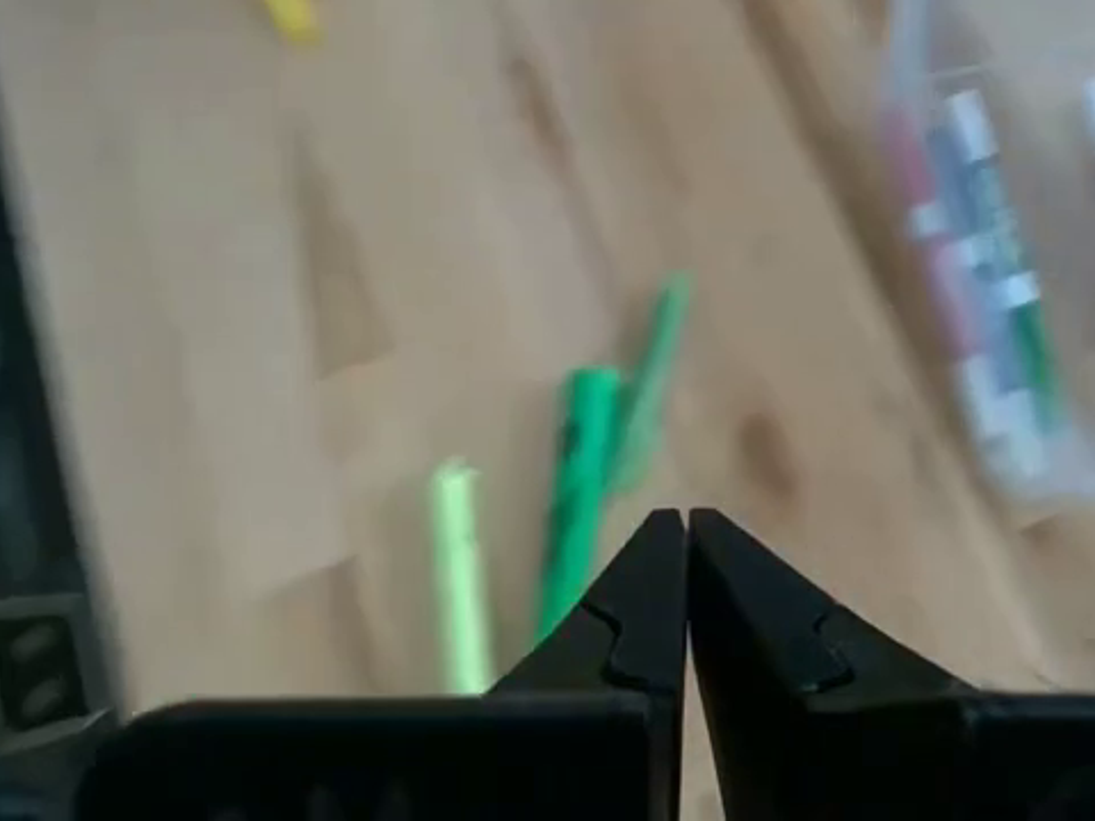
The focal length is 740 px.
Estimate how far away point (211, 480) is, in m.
0.279
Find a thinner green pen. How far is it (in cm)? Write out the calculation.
Location: (995, 215)
Endpoints: (959, 95), (1058, 422)
Size in the image = sqrt((1058 - 959)^2 + (422 - 95)^2) = 342 px
Physical size: about 13.7 cm
Distance = focal length * physical size / size in the image = 740 * 13.7 / 342 = 29.6 cm
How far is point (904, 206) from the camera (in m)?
0.288
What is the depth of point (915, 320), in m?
0.281
